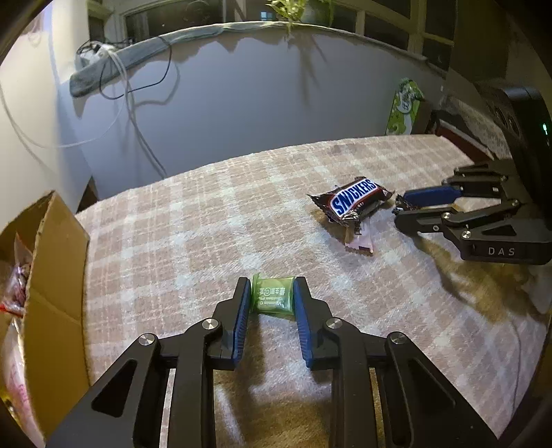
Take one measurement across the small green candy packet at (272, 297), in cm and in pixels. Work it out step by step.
Physical size ≈ 2.3 cm
Opposite edges: (272, 315), (273, 278)
Size in pixels = sqrt((273 - 272)^2 + (315 - 278)^2) = 37 px
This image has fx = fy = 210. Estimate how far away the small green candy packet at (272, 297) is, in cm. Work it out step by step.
Depth = focal length * physical size / size in pixels = 210 * 2.3 / 37 = 13.1 cm
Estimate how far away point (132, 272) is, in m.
0.135
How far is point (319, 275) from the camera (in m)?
0.138
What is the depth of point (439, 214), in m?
0.122
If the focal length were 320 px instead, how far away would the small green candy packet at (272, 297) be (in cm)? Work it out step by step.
Depth = focal length * physical size / size in pixels = 320 * 2.3 / 37 = 19.9 cm
